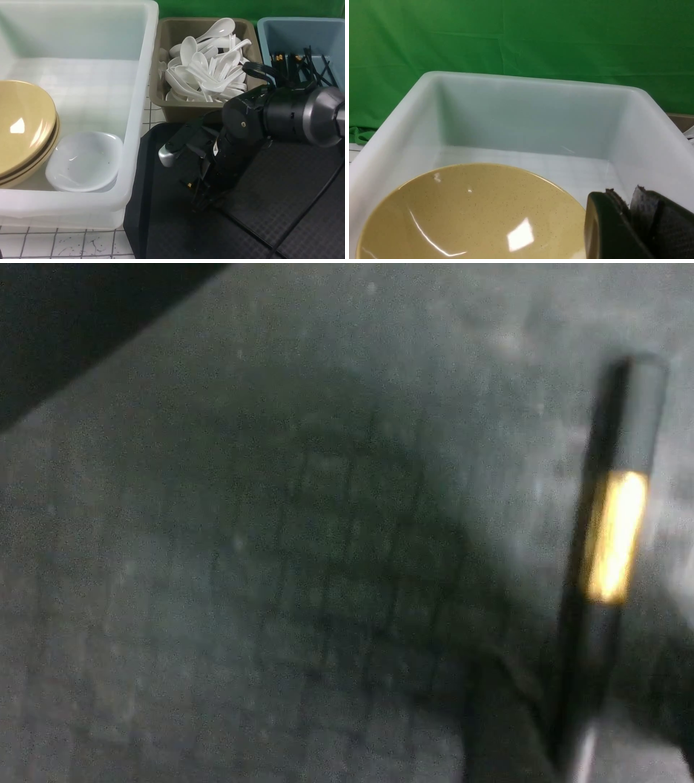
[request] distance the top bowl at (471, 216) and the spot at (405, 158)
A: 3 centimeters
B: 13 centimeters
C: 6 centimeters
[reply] B
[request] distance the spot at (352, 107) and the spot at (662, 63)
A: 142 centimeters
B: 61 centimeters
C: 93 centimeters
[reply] B
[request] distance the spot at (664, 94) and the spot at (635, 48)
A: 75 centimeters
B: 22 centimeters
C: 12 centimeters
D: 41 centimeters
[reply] C
